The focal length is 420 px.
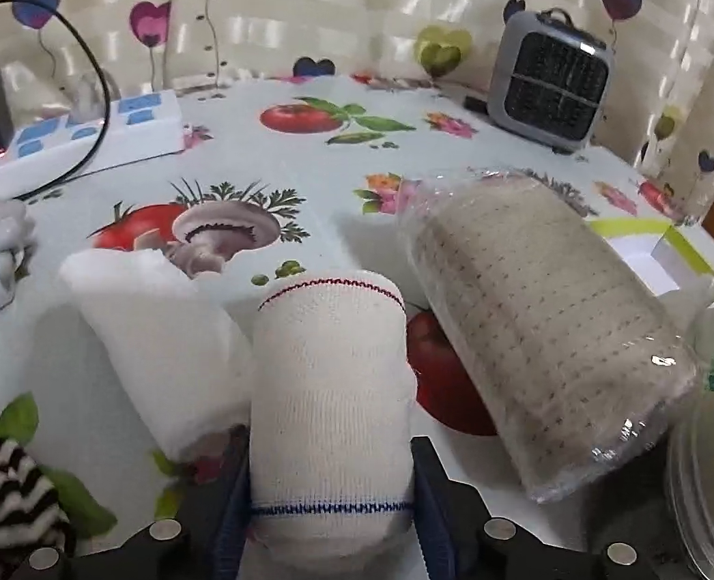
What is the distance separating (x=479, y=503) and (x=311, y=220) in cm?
17.3

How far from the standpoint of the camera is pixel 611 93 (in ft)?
1.58

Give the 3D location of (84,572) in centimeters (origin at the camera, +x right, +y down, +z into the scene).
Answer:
(-5.2, 5.3, 5.4)

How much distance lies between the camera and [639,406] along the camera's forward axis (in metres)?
0.10

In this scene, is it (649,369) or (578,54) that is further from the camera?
(578,54)

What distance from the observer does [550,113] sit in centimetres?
36.1

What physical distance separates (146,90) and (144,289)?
0.992 ft

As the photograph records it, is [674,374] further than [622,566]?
Yes

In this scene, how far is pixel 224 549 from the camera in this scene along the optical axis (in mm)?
69

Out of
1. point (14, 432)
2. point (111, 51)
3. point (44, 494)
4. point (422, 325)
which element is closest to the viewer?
point (44, 494)

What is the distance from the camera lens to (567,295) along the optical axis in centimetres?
12.0

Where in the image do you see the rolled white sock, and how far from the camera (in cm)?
(330, 417), 9.5 cm

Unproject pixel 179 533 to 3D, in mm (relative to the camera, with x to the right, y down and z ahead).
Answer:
(-34, 47, 66)

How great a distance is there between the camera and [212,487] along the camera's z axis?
0.280ft

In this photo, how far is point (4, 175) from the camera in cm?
20.1

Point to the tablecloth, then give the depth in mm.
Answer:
(302, 164), 267 mm

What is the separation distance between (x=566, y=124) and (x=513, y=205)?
302 mm

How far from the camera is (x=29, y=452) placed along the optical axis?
11.0 cm

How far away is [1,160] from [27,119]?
5.15 inches
